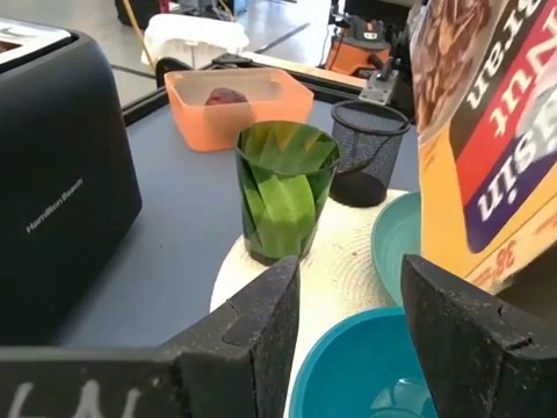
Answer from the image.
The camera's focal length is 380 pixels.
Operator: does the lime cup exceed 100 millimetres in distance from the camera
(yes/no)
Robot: Yes
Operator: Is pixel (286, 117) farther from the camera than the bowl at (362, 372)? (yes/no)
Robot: Yes
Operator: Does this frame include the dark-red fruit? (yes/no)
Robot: Yes
